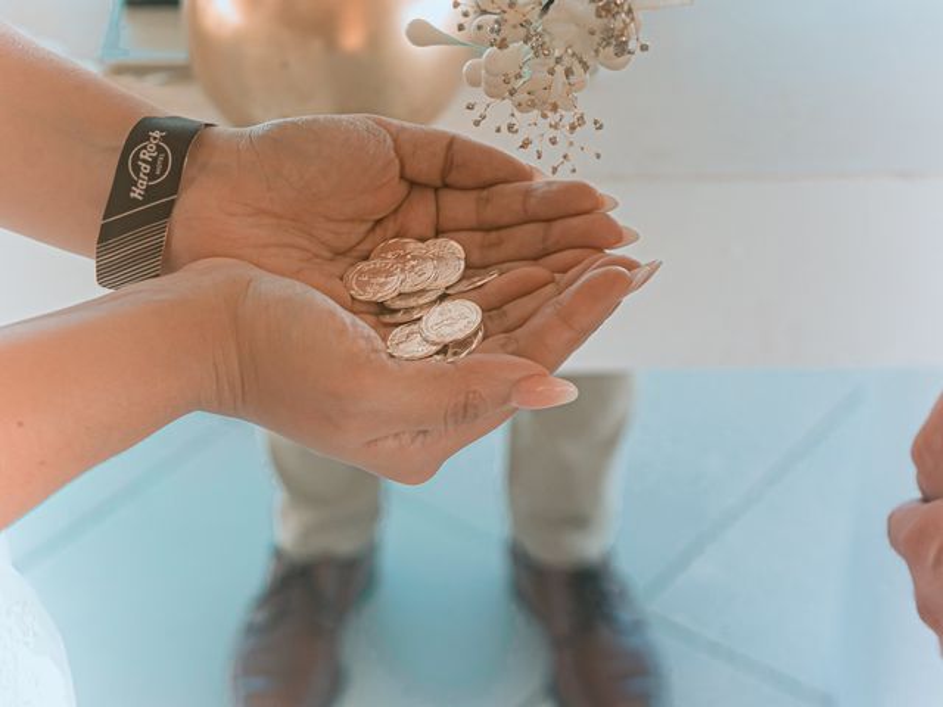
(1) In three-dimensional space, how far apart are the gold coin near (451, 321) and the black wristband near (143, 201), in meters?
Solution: 0.120 meters
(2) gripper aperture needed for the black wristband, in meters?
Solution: 0.023 meters
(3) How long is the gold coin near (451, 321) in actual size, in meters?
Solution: 0.022 meters
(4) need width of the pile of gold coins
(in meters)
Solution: 0.049 meters
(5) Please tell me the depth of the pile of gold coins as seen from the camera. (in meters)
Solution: 0.593 meters
